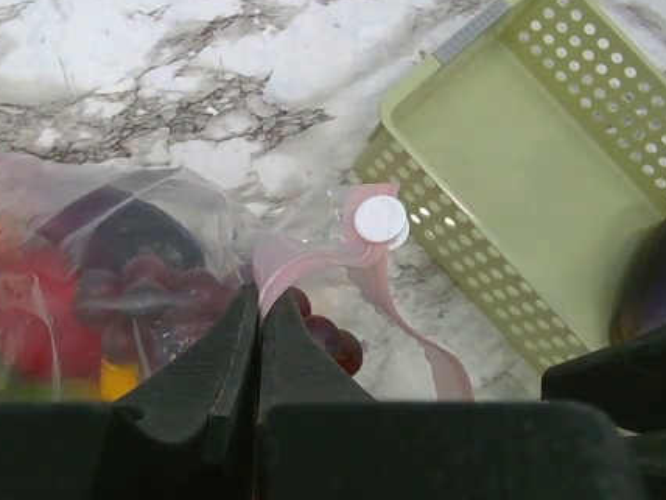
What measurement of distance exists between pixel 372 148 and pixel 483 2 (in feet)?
0.72

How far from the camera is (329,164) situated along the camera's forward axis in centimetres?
44.9

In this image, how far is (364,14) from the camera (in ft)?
1.62

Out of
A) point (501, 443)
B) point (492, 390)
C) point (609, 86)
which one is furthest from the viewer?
point (609, 86)

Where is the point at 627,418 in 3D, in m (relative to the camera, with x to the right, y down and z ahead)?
(0.107, 0.061, 0.230)

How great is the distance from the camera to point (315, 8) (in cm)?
48.0

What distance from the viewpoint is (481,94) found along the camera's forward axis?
0.51 metres

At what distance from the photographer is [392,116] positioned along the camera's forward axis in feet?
1.29

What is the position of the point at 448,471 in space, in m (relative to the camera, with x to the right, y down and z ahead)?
(0.006, 0.011, 0.032)

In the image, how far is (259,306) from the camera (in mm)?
129

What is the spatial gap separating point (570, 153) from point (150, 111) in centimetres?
34.2

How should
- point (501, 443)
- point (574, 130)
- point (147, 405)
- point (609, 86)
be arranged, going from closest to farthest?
point (501, 443), point (147, 405), point (609, 86), point (574, 130)

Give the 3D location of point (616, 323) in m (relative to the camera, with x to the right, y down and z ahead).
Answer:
(0.214, 0.055, 0.476)

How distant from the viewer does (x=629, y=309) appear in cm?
46.8

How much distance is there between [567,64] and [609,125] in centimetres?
6.1

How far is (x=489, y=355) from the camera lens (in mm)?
451

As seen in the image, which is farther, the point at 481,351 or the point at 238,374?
the point at 481,351

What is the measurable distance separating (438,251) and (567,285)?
11.5 cm

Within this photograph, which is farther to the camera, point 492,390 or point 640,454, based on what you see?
point 492,390

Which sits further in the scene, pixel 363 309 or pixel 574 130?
pixel 574 130

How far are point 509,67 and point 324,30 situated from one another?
0.17 meters

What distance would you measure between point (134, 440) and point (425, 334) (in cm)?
40.8

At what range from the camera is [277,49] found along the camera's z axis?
46.0 cm
